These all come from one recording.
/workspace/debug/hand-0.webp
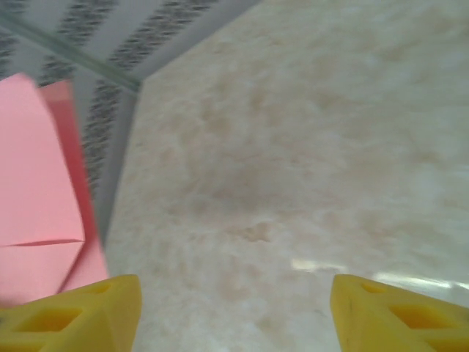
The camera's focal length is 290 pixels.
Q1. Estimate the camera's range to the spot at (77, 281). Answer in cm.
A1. 17.9cm

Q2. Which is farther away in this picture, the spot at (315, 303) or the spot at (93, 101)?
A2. the spot at (93, 101)

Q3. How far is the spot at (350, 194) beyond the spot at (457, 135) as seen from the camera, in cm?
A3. 5.6cm

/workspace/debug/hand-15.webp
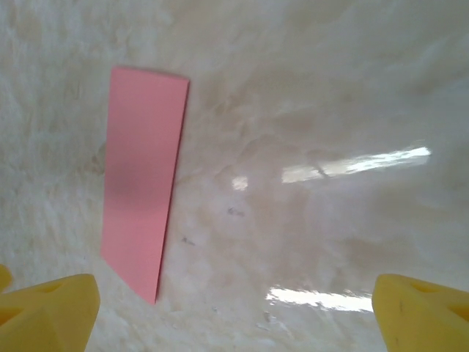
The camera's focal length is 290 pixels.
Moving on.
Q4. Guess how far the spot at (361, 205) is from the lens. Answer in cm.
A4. 14.2cm

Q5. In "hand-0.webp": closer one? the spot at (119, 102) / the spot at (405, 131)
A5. the spot at (405, 131)

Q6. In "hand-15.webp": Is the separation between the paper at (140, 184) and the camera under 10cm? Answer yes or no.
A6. no

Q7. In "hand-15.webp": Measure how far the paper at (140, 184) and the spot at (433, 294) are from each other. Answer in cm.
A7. 22.0cm

